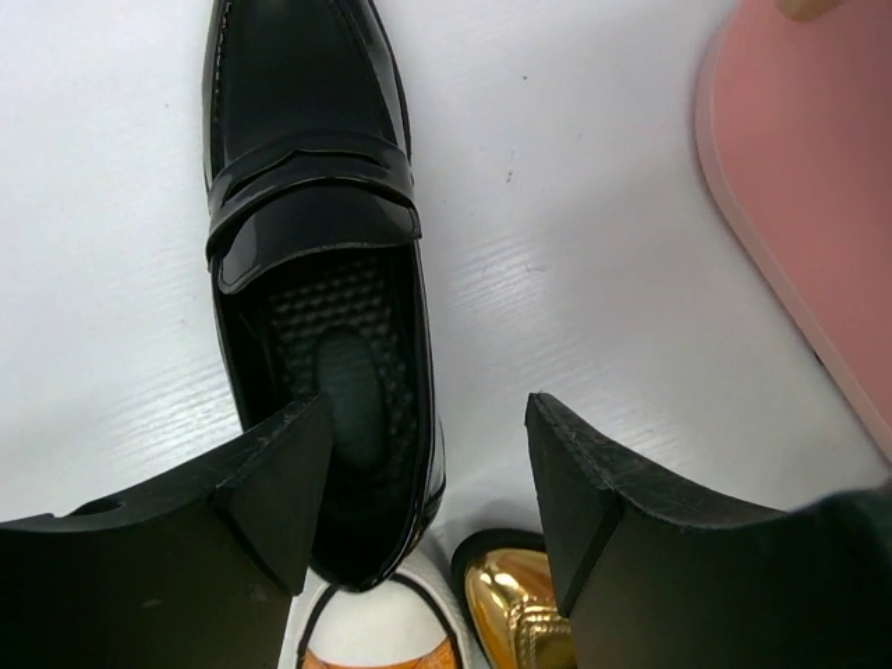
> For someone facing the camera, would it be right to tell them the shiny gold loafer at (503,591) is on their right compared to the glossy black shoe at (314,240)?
no
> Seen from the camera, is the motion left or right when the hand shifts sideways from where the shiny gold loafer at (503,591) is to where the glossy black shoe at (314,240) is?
left
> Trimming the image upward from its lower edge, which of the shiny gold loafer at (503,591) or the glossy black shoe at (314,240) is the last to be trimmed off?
the glossy black shoe
